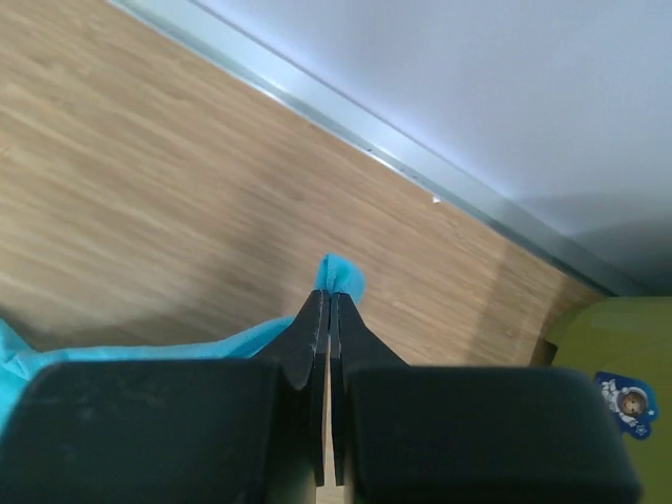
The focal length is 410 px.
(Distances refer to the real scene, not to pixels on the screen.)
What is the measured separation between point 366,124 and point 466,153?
80mm

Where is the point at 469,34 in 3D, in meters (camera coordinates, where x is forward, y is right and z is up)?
(0.209, 0.068, 0.112)

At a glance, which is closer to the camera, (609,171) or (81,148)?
(81,148)

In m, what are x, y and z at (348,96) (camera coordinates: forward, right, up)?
(0.305, 0.008, 0.116)

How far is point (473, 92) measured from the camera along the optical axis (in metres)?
0.25

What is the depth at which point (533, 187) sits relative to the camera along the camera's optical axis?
0.32 meters

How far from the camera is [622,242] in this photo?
0.34 m

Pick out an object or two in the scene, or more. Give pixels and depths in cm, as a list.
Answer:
- turquoise-blue shirt (338, 275): 15.6 cm

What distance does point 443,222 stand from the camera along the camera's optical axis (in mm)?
313

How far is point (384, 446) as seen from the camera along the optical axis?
0.100ft

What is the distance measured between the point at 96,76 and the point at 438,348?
28.9 centimetres

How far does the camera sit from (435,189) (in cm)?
31.8

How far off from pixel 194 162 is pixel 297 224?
0.250 feet

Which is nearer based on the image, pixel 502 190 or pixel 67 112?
pixel 67 112

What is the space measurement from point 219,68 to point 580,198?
0.27m

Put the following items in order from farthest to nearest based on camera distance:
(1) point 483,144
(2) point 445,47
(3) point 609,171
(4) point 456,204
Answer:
(4) point 456,204 > (1) point 483,144 > (3) point 609,171 > (2) point 445,47

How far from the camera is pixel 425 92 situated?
10.57 inches

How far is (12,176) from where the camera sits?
228mm
